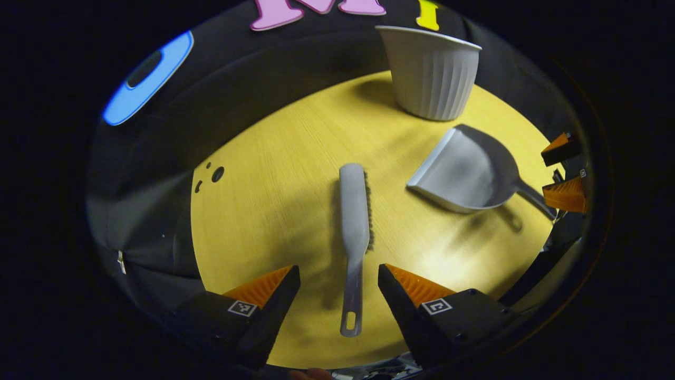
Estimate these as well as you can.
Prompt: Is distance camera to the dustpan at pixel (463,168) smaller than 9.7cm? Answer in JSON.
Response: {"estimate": false}

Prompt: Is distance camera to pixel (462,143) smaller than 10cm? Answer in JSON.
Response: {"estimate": false}

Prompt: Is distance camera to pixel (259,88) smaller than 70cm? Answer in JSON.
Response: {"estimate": true}

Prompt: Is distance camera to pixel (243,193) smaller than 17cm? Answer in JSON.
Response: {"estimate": false}

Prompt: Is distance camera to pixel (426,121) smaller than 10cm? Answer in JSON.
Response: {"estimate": false}

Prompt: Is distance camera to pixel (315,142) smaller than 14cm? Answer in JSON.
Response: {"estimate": false}

